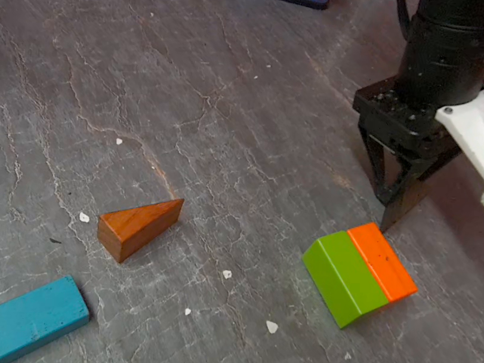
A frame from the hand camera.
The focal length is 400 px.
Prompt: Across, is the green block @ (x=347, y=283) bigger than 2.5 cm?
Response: yes

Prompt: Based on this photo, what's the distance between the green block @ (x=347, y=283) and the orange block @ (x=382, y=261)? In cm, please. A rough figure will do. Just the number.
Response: 4

